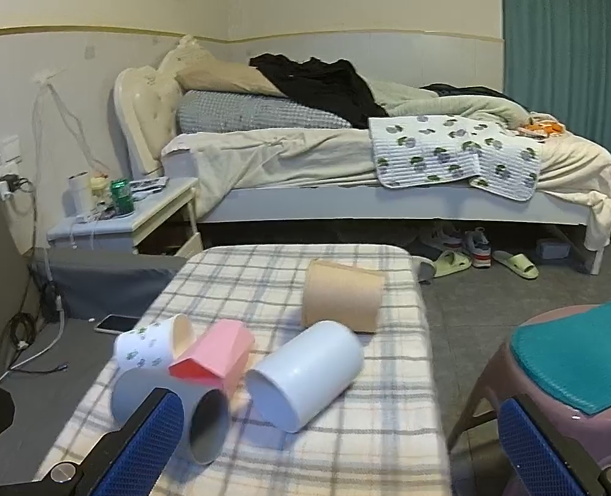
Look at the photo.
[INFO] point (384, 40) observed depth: 2.44 meters
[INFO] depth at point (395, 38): 2.42 meters
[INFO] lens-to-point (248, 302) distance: 0.53 meters
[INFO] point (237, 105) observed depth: 1.61 meters
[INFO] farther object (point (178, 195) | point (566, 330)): point (178, 195)
